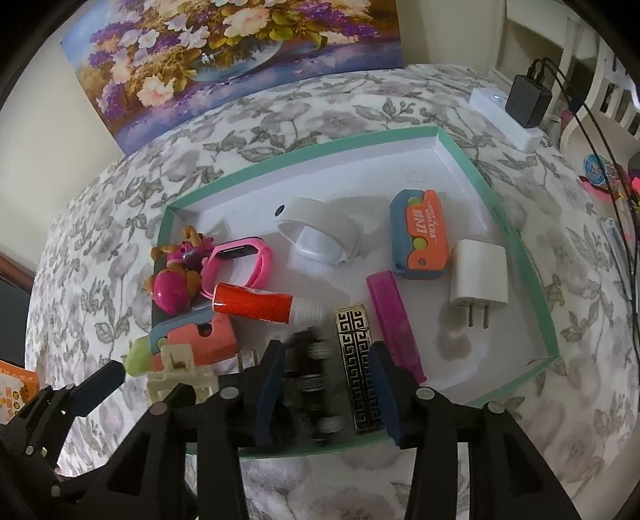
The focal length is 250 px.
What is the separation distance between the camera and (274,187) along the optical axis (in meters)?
0.225

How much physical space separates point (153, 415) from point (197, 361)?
0.317 ft

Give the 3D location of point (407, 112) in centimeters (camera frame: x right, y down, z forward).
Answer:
(10.6, -21.6, 24.6)

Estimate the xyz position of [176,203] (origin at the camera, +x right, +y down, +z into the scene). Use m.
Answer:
(-0.153, -0.081, 0.213)

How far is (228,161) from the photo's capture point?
0.256m

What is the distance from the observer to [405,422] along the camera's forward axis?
0.063m

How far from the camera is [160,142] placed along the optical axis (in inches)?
13.24

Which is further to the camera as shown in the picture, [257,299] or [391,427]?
[257,299]

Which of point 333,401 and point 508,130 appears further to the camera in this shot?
point 508,130

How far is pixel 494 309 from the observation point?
14.4 cm

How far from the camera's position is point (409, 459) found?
0.431 ft

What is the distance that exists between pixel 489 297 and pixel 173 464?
0.182 m

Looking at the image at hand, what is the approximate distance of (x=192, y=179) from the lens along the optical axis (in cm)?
26.0

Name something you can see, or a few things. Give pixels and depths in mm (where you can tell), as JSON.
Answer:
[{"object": "black toy car", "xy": [312, 380]}, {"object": "black-and-gold patterned bar", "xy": [356, 360], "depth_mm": 146}, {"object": "power strip", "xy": [508, 116]}]

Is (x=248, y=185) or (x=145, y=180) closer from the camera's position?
(x=248, y=185)

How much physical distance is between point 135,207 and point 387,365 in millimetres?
383

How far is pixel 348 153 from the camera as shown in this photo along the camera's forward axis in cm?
21.2
